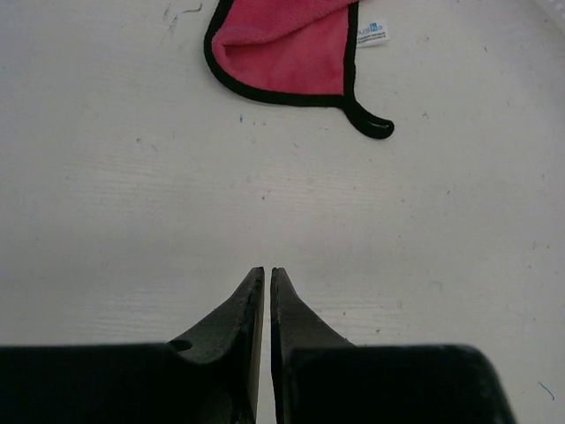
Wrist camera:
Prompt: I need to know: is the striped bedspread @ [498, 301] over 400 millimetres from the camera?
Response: I can't answer that: there isn't a striped bedspread in the photo.

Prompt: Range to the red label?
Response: The camera can't see the red label from here.

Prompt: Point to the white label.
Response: [372, 33]

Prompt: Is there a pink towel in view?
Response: Yes.

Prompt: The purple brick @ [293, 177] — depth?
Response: The camera can't see the purple brick from here.

